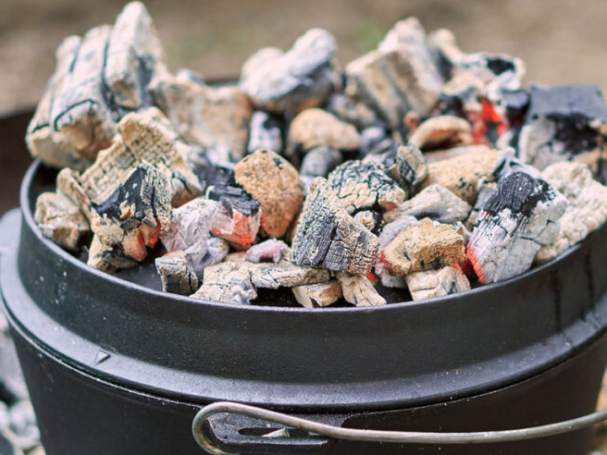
Width-wise, the gray charcoal chunk at (514, 227) comes in at 0.033 m.
